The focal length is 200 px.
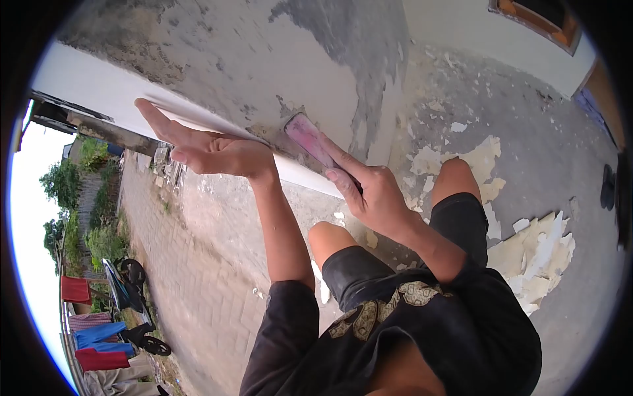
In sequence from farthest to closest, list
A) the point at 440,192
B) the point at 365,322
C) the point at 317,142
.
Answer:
the point at 440,192, the point at 365,322, the point at 317,142

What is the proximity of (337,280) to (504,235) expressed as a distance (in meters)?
0.656

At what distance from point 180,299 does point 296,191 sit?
5.745ft

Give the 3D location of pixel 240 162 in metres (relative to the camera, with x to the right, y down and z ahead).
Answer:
(-0.069, -0.030, 0.158)

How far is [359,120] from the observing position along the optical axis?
0.391 meters

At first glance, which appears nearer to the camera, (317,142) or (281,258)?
(317,142)

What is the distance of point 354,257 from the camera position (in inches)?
22.26

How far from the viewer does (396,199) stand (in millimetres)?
227

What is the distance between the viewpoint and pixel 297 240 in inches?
11.58

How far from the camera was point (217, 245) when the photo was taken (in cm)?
127.7

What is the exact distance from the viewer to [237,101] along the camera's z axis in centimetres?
14.9

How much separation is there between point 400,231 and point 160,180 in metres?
2.822

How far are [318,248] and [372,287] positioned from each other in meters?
0.230

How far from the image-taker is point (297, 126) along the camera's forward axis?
212mm

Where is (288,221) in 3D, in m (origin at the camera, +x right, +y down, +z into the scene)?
(-0.044, 0.030, 0.267)

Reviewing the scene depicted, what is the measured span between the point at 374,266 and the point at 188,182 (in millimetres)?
1745

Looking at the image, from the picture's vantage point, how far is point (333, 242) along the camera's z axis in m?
0.610

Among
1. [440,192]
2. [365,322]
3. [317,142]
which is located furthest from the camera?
[440,192]

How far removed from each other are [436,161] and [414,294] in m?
0.572

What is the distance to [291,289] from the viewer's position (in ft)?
0.955

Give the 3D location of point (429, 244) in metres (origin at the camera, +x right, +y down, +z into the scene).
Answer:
(0.146, 0.061, 0.243)

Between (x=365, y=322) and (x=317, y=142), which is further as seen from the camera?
(x=365, y=322)
